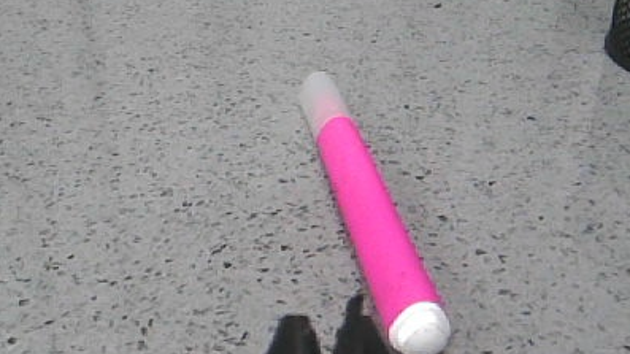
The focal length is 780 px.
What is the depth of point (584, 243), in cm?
22.5
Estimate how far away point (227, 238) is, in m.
0.231
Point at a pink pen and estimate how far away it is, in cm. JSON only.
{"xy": [405, 292], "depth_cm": 18.8}
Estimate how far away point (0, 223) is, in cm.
23.9
